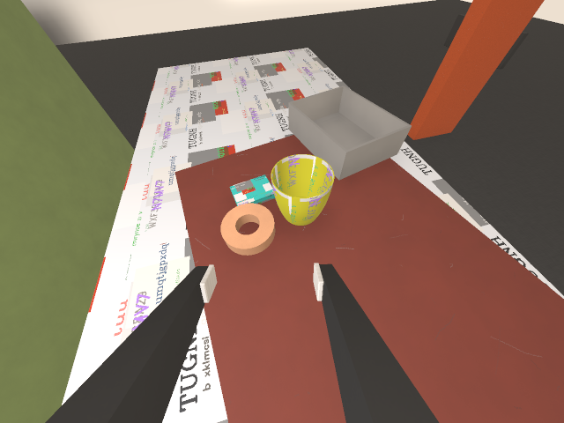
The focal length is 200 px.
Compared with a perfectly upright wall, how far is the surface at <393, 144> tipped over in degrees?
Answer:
0
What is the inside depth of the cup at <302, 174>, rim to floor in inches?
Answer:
3
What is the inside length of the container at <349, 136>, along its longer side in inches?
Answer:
6
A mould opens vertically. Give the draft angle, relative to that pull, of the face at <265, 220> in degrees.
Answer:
90
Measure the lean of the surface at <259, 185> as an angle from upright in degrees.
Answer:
90
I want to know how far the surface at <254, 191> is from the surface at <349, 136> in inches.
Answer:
9
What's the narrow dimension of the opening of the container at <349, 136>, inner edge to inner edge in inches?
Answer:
5
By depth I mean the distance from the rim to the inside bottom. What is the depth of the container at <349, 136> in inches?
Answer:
2
